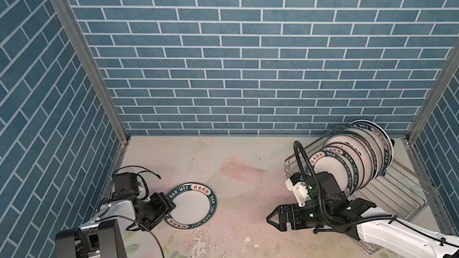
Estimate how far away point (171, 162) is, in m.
1.16
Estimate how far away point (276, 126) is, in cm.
124.2
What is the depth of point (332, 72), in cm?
104.5
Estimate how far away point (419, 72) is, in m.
1.05
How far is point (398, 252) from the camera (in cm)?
56.0
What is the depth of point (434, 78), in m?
1.07
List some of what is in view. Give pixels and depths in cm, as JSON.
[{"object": "rearmost plate in rack", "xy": [366, 121], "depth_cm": 100.6}]
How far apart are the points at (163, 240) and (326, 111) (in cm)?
75.6
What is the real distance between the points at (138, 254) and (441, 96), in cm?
116.3
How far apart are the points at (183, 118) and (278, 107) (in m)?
0.38
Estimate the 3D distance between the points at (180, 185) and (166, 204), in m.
0.18
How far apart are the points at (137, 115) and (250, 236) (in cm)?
66.1
